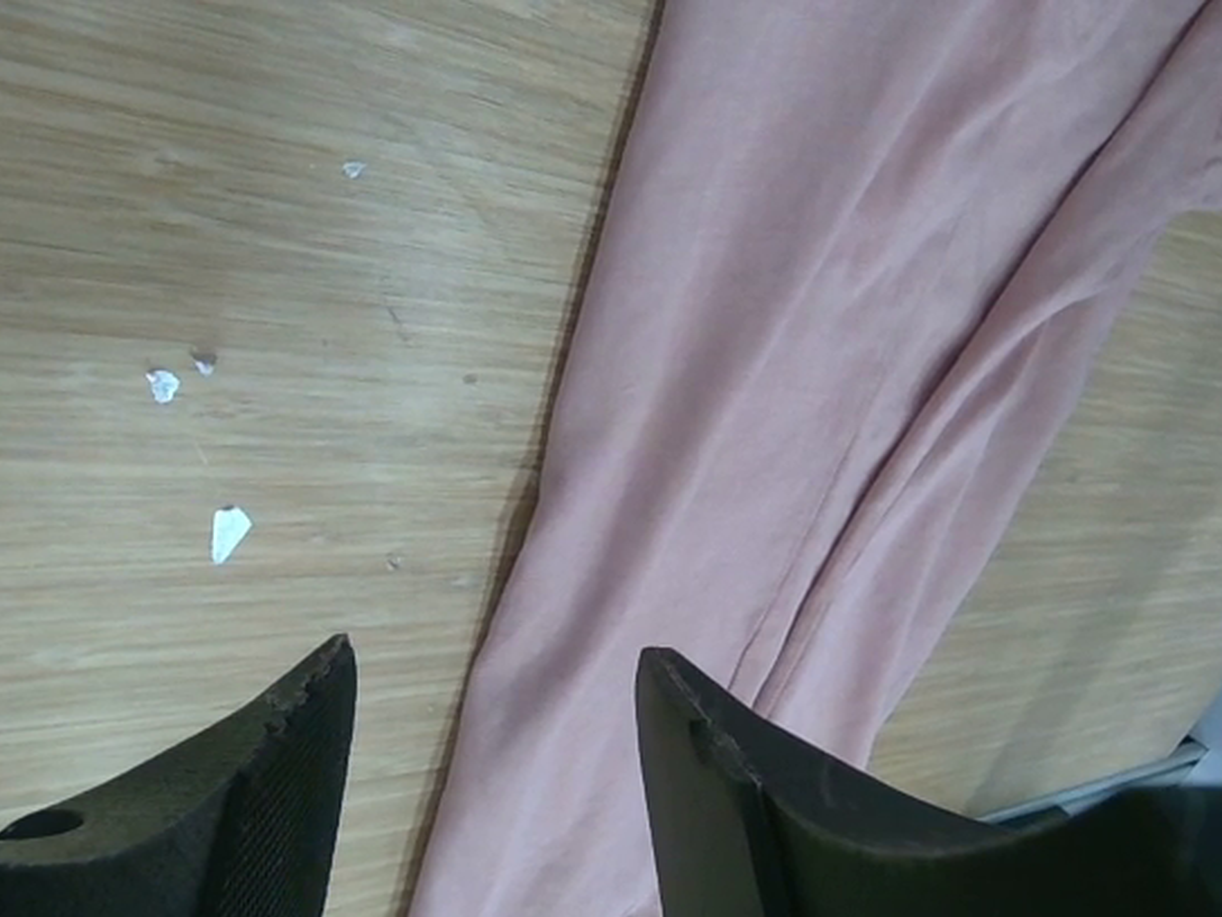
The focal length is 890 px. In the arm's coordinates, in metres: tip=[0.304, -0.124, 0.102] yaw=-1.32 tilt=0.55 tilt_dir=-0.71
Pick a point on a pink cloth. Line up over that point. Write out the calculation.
Pink cloth: pixel (890, 212)
Where the gripper would land: (337, 440)
Gap right in the image: about 0.164 m
Gap up in the image: about 0.041 m
Image right, in the arm's axes = (cos(yaw), sin(yaw)) = (cos(-1.32), sin(-1.32)) = (0.248, -0.969)
Image up, in the arm's axes = (-sin(yaw), cos(yaw)) = (0.969, 0.248)
Move = gap right * image right + gap up * image up = 0.164 * (0.248, -0.969) + 0.041 * (0.969, 0.248) = (0.080, -0.149) m
Goal = tip + move = (0.304, -0.124) + (0.080, -0.149) = (0.384, -0.273) m
Length of the move = sqrt(0.080^2 + (-0.149)^2) = 0.169 m
Already lined up (within 0.02 m)? 0.169 >= 0.02, so no
